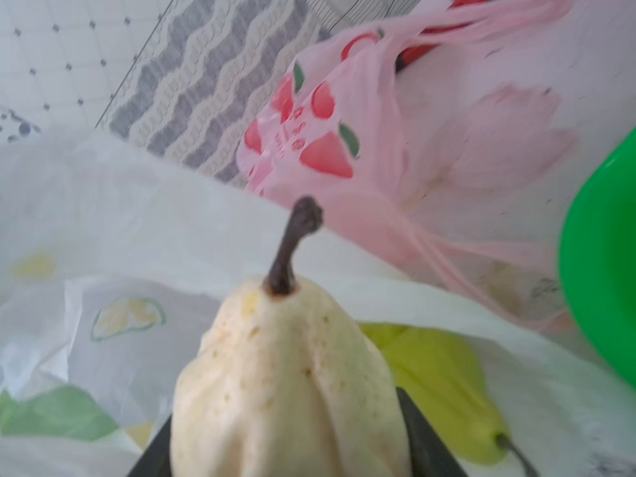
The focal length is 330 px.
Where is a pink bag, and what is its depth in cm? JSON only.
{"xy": [329, 143], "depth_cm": 29.7}
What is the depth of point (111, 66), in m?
0.428
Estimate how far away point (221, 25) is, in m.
0.447
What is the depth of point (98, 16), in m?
0.398
